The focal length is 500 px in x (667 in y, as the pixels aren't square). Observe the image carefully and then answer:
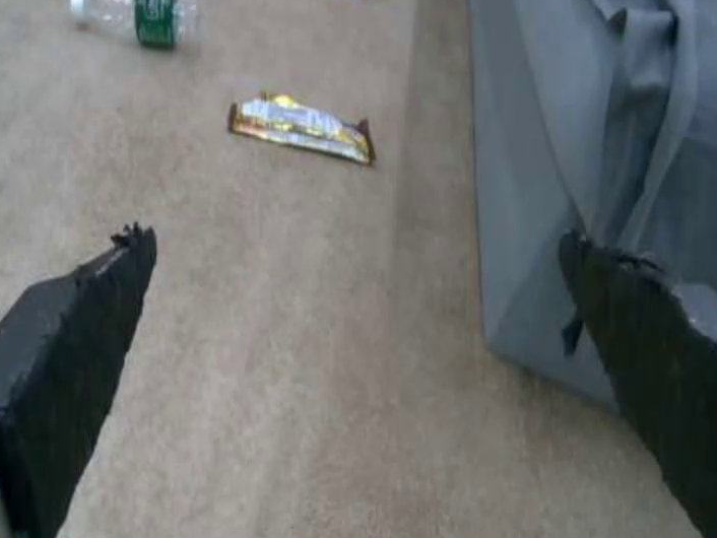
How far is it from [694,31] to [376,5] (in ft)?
2.485

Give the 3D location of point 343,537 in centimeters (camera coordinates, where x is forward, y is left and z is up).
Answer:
(41.5, 1.3, -16.7)

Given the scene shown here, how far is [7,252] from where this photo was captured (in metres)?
0.454

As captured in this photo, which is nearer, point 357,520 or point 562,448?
point 357,520

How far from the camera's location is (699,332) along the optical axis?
8.8cm

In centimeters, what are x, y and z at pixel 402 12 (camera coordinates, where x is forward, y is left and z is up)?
(105.3, -9.2, 41.0)

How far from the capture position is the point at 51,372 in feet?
0.234

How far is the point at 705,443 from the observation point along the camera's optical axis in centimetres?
8.9

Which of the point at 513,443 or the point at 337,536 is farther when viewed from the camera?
the point at 513,443

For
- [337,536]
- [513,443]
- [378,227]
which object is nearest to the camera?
[337,536]

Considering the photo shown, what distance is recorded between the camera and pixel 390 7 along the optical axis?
1.048 metres

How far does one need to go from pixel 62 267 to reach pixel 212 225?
15.8cm

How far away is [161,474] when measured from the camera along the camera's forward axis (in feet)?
1.290

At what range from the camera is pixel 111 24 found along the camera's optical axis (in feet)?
2.259

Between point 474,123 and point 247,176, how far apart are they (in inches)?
16.28

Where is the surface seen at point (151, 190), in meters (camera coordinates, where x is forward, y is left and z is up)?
(0.558, 0.241, 0.069)

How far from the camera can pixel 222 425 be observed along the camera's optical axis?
1.423 feet

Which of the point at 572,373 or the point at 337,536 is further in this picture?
the point at 572,373

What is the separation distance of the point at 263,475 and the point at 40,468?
37.1 cm

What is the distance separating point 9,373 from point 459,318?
1.835ft

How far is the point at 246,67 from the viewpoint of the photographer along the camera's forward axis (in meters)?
0.757

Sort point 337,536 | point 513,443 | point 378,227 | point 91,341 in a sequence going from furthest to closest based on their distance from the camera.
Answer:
point 378,227 → point 513,443 → point 337,536 → point 91,341
